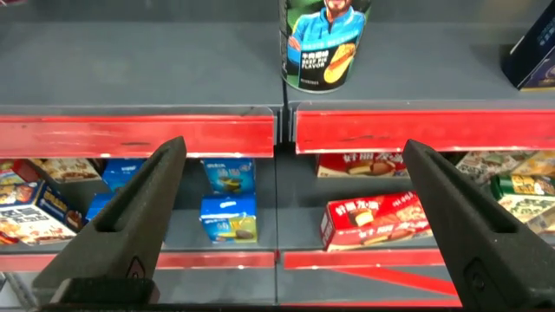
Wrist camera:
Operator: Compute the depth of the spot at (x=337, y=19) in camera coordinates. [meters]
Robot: 0.199 m
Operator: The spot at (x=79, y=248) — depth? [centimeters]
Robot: 6.9 cm
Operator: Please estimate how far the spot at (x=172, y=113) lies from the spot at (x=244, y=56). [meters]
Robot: 0.096 m
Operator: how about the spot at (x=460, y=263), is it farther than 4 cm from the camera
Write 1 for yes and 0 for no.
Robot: 1
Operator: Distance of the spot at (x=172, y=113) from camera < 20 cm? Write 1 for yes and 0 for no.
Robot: 0
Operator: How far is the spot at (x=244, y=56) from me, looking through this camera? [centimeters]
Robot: 28.8 cm
